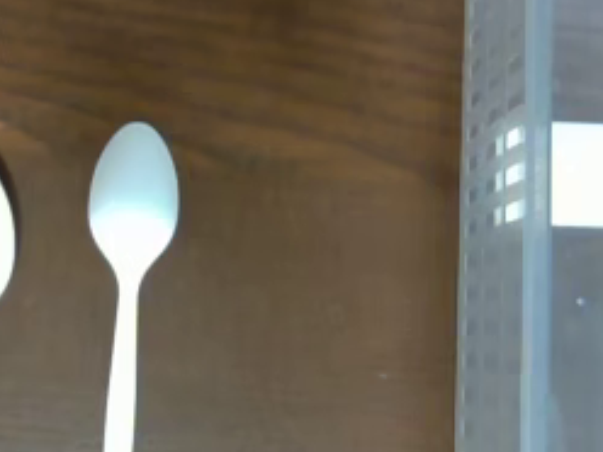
Between the surface at <54, 74> and the surface at <523, 329>, the more distant from the lens is the surface at <54, 74>.
From the lens, the surface at <59, 71> is about 330 millimeters away.
Relative to the camera, the surface at <44, 217> sits at a depth of 319 millimeters.
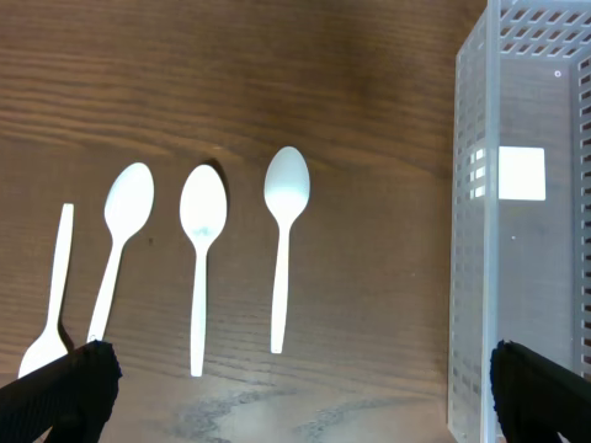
From the lens, the surface at <320, 352> is about 322 millimeters away.
Relative to the camera, the surface at <368, 224> sits at a depth of 332 millimeters.
